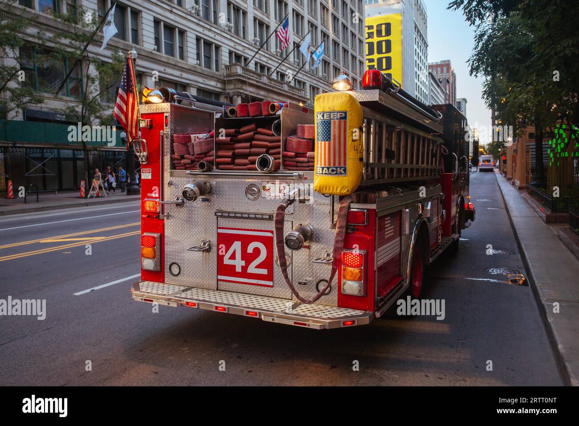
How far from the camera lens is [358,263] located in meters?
4.59

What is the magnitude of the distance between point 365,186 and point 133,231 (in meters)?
10.0

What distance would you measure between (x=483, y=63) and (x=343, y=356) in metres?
21.6

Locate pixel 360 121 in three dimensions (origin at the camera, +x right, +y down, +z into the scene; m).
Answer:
(0.63, -0.80, 4.30)

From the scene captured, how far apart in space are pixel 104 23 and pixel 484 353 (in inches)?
1101

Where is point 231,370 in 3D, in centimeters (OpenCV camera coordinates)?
(-55, 151, 468)

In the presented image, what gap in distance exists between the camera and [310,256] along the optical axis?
4875mm

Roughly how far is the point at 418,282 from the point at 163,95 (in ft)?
13.6

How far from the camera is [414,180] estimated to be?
6.71 metres

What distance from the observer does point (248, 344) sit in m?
5.37

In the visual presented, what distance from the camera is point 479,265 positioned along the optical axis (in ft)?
32.4

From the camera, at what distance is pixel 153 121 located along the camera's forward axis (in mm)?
5633

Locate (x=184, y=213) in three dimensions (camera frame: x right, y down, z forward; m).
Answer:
(-1.19, 0.00, 5.53)

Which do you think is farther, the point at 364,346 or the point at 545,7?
the point at 545,7

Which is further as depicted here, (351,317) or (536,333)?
(536,333)

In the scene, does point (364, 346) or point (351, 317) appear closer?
point (351, 317)

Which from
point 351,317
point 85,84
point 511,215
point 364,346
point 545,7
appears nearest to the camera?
point 351,317

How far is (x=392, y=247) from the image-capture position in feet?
17.1

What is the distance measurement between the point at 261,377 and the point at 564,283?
5608mm

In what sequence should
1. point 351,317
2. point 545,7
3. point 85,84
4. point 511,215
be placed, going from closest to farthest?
point 351,317 < point 545,7 < point 511,215 < point 85,84

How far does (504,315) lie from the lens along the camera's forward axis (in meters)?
6.61

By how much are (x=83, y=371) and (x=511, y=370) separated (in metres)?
4.14

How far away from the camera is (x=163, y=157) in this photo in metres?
5.63
